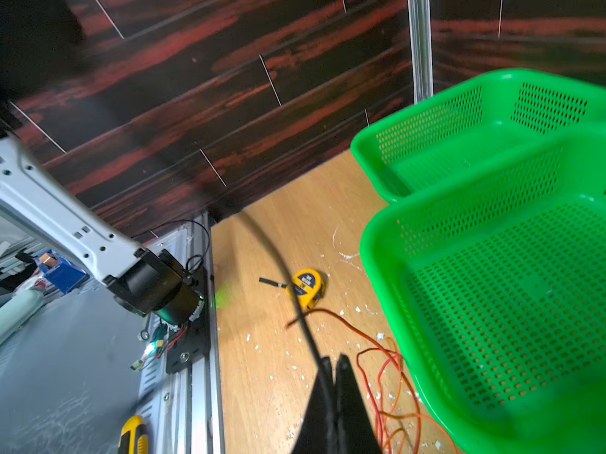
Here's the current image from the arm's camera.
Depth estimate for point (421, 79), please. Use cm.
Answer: roughly 71.8 cm
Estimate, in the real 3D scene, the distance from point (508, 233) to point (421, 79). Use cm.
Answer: roughly 56.3 cm
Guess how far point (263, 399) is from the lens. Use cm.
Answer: roughly 35.3 cm
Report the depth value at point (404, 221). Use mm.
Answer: roughly 340 mm
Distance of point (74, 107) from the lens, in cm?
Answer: roughly 56.5 cm
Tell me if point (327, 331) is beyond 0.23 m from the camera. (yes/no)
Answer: yes
